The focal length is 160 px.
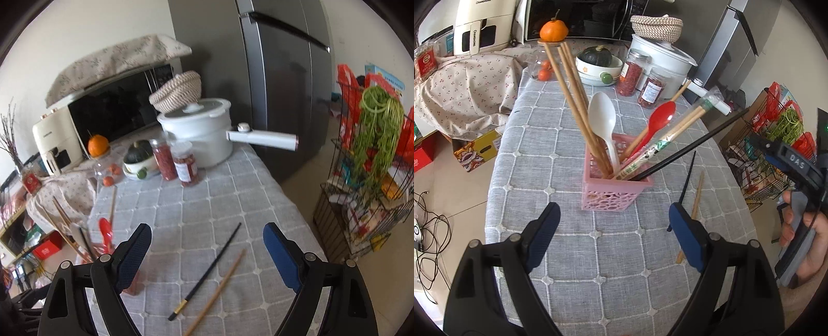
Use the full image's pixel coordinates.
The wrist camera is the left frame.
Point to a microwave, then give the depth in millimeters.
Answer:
(116, 108), 493 millimeters

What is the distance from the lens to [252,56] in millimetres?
389

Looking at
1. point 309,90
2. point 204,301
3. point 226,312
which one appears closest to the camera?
point 226,312

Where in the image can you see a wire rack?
(342, 188)

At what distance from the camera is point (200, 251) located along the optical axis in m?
0.30

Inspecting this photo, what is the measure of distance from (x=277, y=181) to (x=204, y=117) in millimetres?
533

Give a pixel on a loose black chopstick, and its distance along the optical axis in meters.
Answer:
(207, 272), 0.260 meters

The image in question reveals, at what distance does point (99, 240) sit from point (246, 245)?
1.229ft

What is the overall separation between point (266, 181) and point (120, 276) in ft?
1.34

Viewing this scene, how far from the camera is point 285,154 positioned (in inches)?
27.01

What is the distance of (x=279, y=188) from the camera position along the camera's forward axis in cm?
39.0

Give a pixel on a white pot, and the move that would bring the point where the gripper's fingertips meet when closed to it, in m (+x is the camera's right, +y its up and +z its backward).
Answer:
(202,139), offset (-0.017, 0.152, -0.298)

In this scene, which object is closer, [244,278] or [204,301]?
[204,301]

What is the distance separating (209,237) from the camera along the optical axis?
321 millimetres

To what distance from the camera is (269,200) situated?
1.190 ft

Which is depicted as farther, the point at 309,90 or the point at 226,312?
the point at 309,90

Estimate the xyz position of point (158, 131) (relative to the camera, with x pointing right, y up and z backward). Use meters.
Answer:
(-0.218, 0.224, -0.654)

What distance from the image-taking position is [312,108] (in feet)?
2.18

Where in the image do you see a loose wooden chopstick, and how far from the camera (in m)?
(220,287), 0.232 m

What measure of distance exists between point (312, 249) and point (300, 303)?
27.6 centimetres

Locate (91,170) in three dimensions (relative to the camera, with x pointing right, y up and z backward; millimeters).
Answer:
(-498, 47, -549)

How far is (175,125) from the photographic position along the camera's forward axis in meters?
0.41
